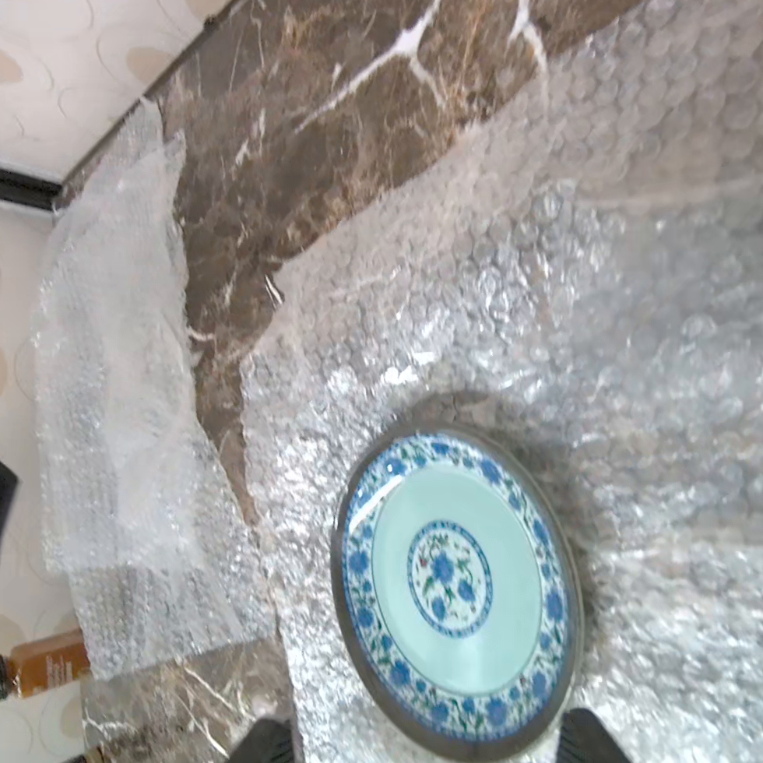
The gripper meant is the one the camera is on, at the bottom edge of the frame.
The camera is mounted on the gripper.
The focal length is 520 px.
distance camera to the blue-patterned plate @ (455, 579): 26 cm.
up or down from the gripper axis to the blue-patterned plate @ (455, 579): Down.
